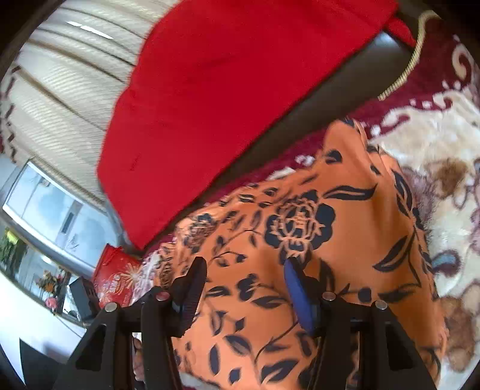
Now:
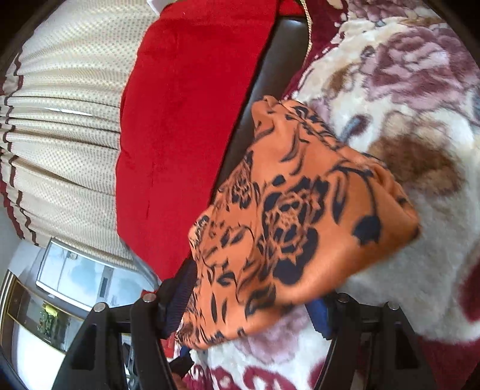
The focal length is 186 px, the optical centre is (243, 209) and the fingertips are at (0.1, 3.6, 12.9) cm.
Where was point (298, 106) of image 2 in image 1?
[398, 174]
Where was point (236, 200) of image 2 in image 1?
[273, 243]
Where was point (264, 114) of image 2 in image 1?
[356, 152]
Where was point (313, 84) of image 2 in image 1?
[411, 145]
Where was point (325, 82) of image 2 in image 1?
[431, 160]
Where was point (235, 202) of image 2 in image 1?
[268, 243]
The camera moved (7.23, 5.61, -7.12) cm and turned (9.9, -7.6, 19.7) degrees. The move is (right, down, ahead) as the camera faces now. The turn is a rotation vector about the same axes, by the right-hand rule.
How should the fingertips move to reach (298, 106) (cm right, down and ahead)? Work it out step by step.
In image 1: (398, 174)
Lens distortion: too large to triangulate
Depth: about 17.1 cm
Right of the camera: about 5.8 cm
Down from the camera: about -11.0 cm
Offset = (right, down, depth) - fingertips = (5.8, -11.0, 17.1) - (0.1, 3.6, 12.9) = (5.7, -14.6, 4.2) cm
Would the fingertips close on that exact spot? no
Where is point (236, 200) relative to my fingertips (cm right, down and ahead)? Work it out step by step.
In image 1: (273, 243)
Lens distortion: small
With the camera's turn undone = (273, 243) rotated by (-9.9, 7.6, -19.7) degrees = (317, 261)
Parallax in x = 317 - 236 = 81 px
Pixels from centre = 317 - 243 = 74 px
Depth = (focal length * move right - pixels from centre * move ahead) / parallax = (186 * 7.23 - 74 * (-7.12)) / 81 = (1344.78 - (-526.88)) / 81 = 1871.66 / 81 = 23.1 cm
Right of the camera = (x - centre x) * depth / focal length = (236 - 243) * 23.1 / 186 = -0.9 cm
Down from the camera = (y - centre y) * depth / focal length = (200 - 209) * 23.1 / 186 = -1.1 cm
Offset = (right, down, depth) - fingertips = (-0.9, -1.1, 23.1) - (0.1, 3.6, 12.9) = (-1.0, -4.7, 10.2) cm
Would the fingertips close on that exact spot? no
